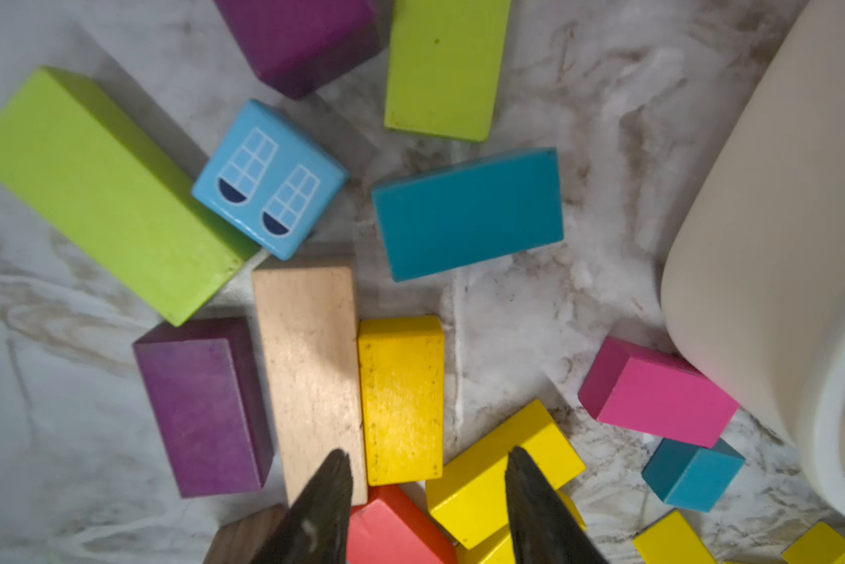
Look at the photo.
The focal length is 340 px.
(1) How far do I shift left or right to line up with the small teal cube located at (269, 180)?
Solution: Left 41 mm.
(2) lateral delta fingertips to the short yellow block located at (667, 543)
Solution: Right 117 mm.
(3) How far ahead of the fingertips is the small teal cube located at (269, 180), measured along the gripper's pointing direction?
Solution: Approx. 26 mm.
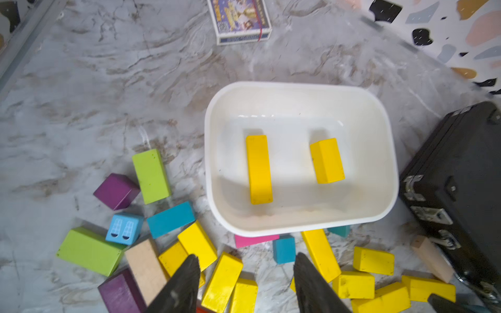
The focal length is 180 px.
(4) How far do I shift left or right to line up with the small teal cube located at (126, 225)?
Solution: Left 139 mm.
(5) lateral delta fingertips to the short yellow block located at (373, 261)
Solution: Right 188 mm.
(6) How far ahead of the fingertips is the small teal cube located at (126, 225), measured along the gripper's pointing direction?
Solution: Approx. 88 mm.
